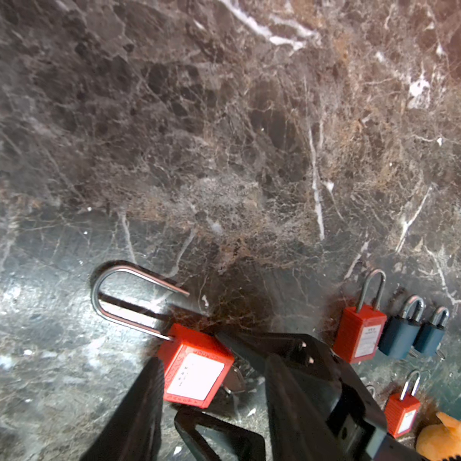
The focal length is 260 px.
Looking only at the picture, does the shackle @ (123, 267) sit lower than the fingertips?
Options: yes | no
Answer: no
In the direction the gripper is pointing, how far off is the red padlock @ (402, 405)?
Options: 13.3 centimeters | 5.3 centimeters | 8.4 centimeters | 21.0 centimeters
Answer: 13.3 centimeters
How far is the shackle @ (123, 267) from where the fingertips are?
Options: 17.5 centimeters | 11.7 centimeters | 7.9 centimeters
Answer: 7.9 centimeters
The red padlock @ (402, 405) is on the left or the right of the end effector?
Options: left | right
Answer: right
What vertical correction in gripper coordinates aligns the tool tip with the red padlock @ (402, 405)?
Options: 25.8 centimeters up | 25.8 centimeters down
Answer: 25.8 centimeters down
